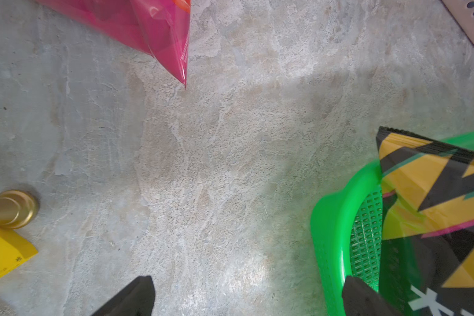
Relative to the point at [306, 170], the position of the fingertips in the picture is lower.
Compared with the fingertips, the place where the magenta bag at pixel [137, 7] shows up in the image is higher.
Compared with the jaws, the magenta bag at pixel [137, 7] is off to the left.
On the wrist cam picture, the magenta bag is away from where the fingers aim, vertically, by 113 mm up.
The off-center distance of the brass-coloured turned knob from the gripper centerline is 188 mm to the left.
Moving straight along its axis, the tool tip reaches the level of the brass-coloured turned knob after 67 mm.
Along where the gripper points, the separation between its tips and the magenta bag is 96 mm.
